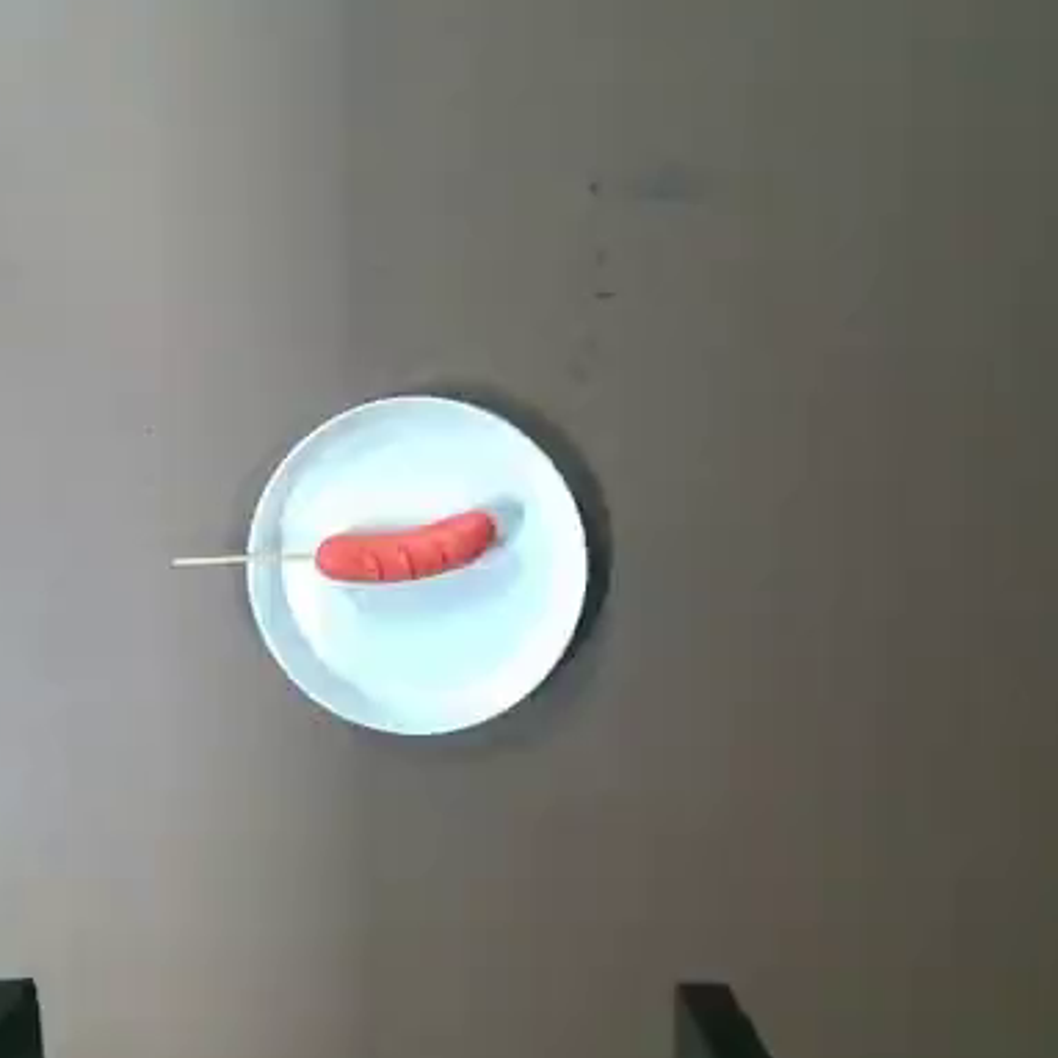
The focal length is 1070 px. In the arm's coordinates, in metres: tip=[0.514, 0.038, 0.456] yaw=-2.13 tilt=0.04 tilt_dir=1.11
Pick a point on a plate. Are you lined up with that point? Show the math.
Plate: at (440, 653)
Where the gripper would land: (444, 619)
Error right in the image ≈ -0.002 m
Error up in the image ≈ -0.019 m
Image right, in the arm's axes = (cos(yaw), sin(yaw)) = (cos(-2.13), sin(-2.13)) = (-0.531, -0.848)
Image up, in the arm's axes = (-sin(yaw), cos(yaw)) = (0.848, -0.531)
Move = error right × image right + error up × image up = -0.002 × (-0.531, -0.848) + (-0.019) × (0.848, -0.531) = (-0.015, 0.012) m
Target = tip + move = (0.514, 0.038) + (-0.015, 0.012) = (0.499, 0.050) m
Distance to move = √((-0.015)² + 0.012²) = 0.019 m
Lined up (within 0.02 m)? 0.019 < 0.02, so yes
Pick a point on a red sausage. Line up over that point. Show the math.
Red sausage: at (374, 556)
Where the gripper would land: (444, 619)
Error right in the image ≈ -0.036 m
Error up in the image ≈ 0.037 m
Image right, in the arm's axes = (cos(yaw), sin(yaw)) = (cos(-2.13), sin(-2.13)) = (-0.531, -0.848)
Image up, in the arm's axes = (-sin(yaw), cos(yaw)) = (0.848, -0.531)
Move = error right × image right + error up × image up = -0.036 × (-0.531, -0.848) + 0.037 × (0.848, -0.531) = (0.050, 0.011) m
Target = tip + move = (0.514, 0.038) + (0.050, 0.011) = (0.564, 0.049) m
Distance to move = √(0.050² + 0.011²) = 0.051 m
Lined up already (within 0.02 m)? 0.051 ≥ 0.02, so no
